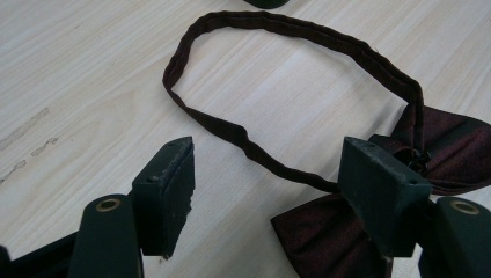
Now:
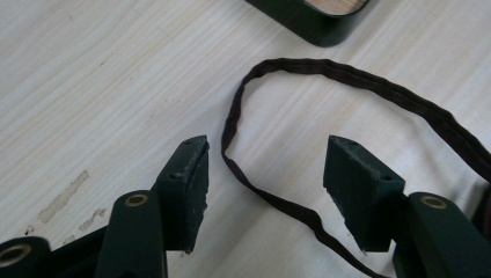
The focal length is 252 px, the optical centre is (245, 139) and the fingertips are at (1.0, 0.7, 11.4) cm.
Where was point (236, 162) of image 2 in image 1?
[181, 96]
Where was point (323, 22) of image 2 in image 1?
out of view
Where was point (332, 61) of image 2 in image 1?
[268, 13]
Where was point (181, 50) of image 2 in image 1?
[145, 15]
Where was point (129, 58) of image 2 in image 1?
[100, 22]
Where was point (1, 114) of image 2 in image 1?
out of view
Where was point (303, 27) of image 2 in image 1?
out of view
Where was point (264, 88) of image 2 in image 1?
[212, 40]
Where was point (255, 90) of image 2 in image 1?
[204, 42]
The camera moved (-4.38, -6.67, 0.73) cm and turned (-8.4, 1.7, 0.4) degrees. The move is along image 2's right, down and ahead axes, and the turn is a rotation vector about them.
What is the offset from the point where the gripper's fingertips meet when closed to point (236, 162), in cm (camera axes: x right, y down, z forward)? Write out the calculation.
Same point in image 1: (181, 96)
Lens distortion: small
Corrected for the turn = (181, 96) rotated by (8.4, -1.7, -0.4) degrees = (170, 57)
Shift in y = 57 - 162 = -105 px
Pixels from centre = 57 - 139 = -82 px
Depth = (focal length × move down - pixels from centre × move ahead) / shift = (252 × (-6.67) - (-82) × 0.73) / (-105) = (-1680.84 - (-59.86)) / (-105) = -1620.98 / (-105) = 15.4 cm
Right of the camera = (x - centre x) × depth / focal length = (236 - 245) × 15.4 / 252 = -0.5 cm
Down from the camera = (y - centre y) × depth / focal length = (162 - 139) × 15.4 / 252 = 1.4 cm
From the fingertips = (right, down, depth) - fingertips = (-0.5, 1.4, 15.4) - (1.0, 0.7, 11.4) = (-1.5, 0.7, 4.0) cm
If I closed now, would that point be between the fingertips? no
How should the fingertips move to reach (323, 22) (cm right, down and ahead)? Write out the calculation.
Same point in image 1: out of view, so can't triangulate
Depth by eye ≈ 15.1 cm
Right of the camera = (x - centre x) × depth / focal length = (323 - 245) × 15.1 / 252 = 4.7 cm
Down from the camera = (y - centre y) × depth / focal length = (22 - 139) × 15.1 / 252 = -7.0 cm
From the fingertips = (right, down, depth) - fingertips = (4.7, -7.0, 15.1) - (1.0, 0.7, 11.4) = (3.7, -7.7, 3.7) cm
If I closed now, would that point be between the fingertips? no
